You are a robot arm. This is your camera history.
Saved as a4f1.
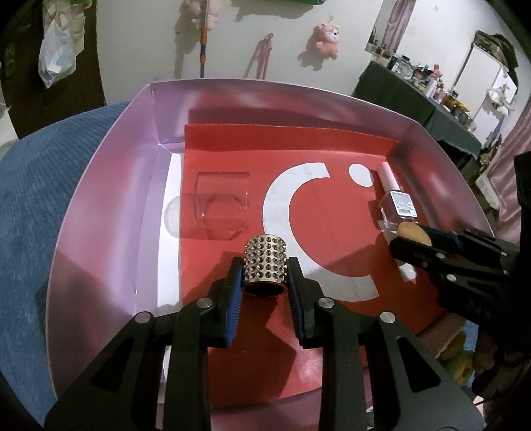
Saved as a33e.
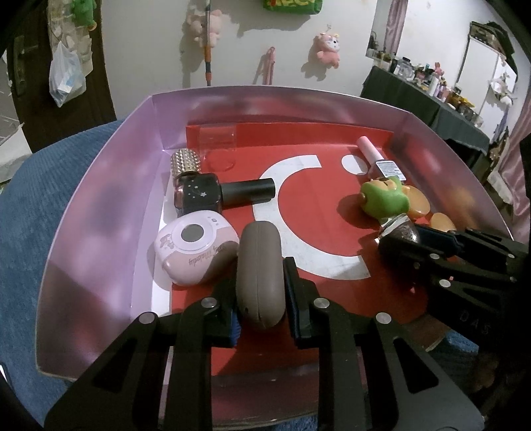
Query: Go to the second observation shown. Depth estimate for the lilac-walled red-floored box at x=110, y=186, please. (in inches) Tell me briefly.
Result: The camera is 4.1 inches from the lilac-walled red-floored box at x=110, y=186.
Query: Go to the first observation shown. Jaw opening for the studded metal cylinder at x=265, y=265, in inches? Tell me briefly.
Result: Best guess: 0.9 inches.
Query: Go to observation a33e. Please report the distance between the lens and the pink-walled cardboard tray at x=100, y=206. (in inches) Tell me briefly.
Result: I'd say 3.6 inches.
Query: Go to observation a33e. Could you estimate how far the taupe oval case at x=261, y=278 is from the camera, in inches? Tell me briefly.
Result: The camera is 3.1 inches from the taupe oval case at x=261, y=278.
